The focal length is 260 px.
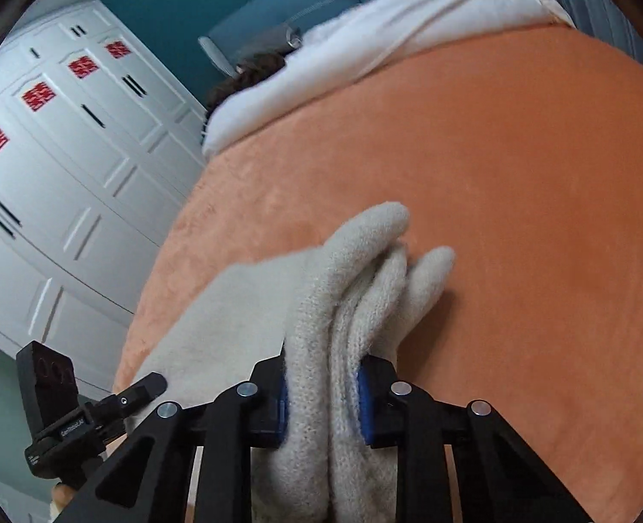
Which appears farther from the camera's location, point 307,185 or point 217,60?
point 217,60

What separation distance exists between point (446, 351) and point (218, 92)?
48.45 inches

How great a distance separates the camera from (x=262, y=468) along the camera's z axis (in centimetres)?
6.5

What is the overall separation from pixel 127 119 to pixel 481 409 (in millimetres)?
1905

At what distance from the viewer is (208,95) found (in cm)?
98.9

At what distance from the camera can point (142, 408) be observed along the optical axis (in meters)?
0.189

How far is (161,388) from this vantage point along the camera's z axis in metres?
0.206

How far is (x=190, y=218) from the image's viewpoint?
2.176 feet

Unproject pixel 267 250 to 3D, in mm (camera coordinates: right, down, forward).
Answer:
(-74, -16, 365)

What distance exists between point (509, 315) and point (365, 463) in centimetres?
16.1

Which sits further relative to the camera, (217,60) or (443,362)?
(217,60)

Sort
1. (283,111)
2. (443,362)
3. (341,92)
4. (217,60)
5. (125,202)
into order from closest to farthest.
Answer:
(443,362) → (341,92) → (283,111) → (125,202) → (217,60)

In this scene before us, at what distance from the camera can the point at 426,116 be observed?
372 millimetres

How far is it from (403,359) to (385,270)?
110 mm

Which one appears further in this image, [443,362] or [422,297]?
[443,362]

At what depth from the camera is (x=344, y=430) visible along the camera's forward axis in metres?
0.076

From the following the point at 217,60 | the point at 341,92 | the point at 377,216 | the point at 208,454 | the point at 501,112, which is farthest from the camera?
the point at 217,60

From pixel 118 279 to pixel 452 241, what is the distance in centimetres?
136.8

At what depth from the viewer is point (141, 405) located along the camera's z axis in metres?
0.189

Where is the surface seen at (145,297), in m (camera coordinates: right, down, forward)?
(-0.435, 0.084, 0.552)

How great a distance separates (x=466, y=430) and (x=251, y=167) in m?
0.662

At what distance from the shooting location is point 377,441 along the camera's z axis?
63mm

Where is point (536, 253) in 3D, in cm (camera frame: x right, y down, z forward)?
(18.4, -0.9, 17.4)
